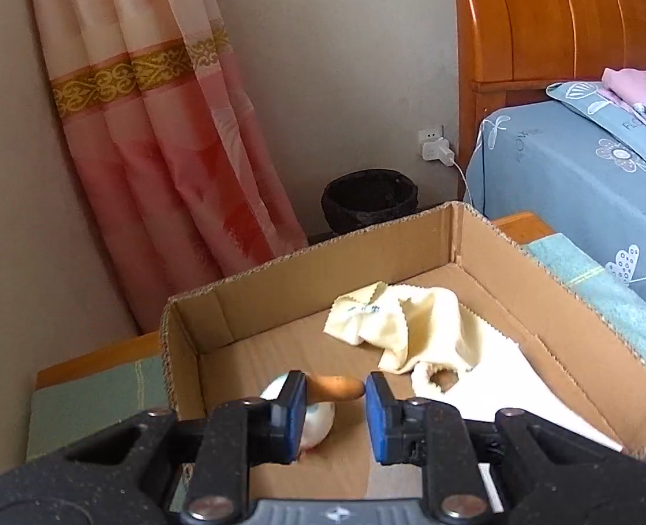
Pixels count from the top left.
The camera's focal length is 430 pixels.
Operator: What's the z-distance of the crumpled pale yellow cloth at pixel (x=417, y=324) from the camera, in cm?
Robot: Somewhere near 28.8 cm.
Operator: What's the camera's distance to pixel (x=391, y=11), in cm?
Robot: The camera is 100.7 cm from pixel (x=391, y=11).
Operator: Please tell me the depth of the pink curtain at pixel (x=159, y=121) as seen from the camera. In cm, please.
Robot: About 62.6 cm.
Operator: In this picture, how far from the camera is the white sheet at pixel (x=503, y=382), in cm?
Robot: Maybe 24.3 cm.
Operator: What's the camera's distance to the round white-and-blue soft toy at pixel (x=316, y=428), in cm?
Robot: The camera is 22.9 cm from the round white-and-blue soft toy at pixel (x=316, y=428).
Operator: Farther one, the open cardboard box at pixel (x=515, y=294) or the blue sheet at pixel (x=574, y=179)?
Robot: The blue sheet, it's more distant.
Operator: quick q: the black bin at pixel (x=371, y=196) farther from cam than pixel (x=29, y=411)?
Robot: yes
